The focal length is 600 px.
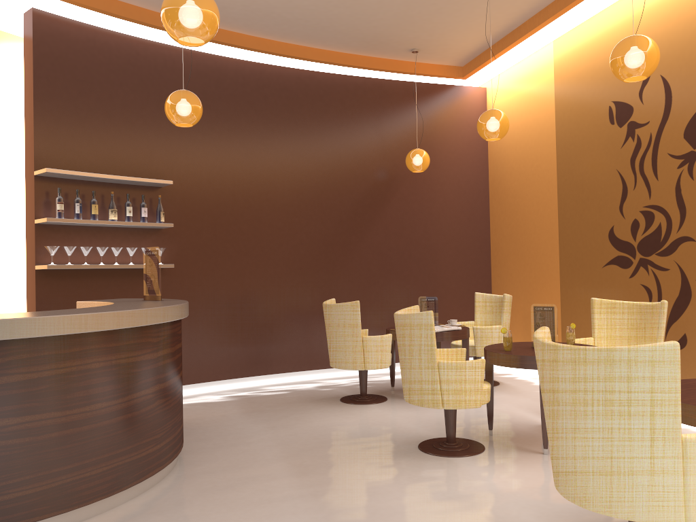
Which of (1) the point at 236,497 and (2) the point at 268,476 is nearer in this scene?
(1) the point at 236,497

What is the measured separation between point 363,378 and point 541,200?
3057mm

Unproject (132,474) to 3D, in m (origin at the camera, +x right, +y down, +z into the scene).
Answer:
(-1.23, 1.22, 3.44)

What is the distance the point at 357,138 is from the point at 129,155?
9.33 ft

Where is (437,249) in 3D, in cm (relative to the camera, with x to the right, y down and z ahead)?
(119, -15, 804)

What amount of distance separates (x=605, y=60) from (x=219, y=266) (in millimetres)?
4610

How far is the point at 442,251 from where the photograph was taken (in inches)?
318

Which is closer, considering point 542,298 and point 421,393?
point 421,393

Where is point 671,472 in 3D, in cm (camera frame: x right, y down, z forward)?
(115, 75, 215)

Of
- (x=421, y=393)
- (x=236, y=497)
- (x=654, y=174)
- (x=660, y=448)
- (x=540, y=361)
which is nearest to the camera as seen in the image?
(x=660, y=448)

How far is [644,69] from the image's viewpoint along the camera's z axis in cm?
382

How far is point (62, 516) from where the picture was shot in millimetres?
3097

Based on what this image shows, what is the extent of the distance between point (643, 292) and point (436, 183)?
10.5ft

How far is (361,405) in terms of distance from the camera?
229 inches

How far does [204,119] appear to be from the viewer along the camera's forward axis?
6.76m

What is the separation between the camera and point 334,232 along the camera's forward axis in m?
7.54

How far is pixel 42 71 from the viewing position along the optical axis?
5.63m

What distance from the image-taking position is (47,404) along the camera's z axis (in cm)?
303

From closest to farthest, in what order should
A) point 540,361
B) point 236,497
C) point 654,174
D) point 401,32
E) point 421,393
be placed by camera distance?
1. point 540,361
2. point 236,497
3. point 421,393
4. point 654,174
5. point 401,32

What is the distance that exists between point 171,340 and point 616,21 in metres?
5.13

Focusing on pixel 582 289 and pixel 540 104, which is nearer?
pixel 582 289

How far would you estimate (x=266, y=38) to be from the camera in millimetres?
6940

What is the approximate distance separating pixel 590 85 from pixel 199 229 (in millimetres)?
4444
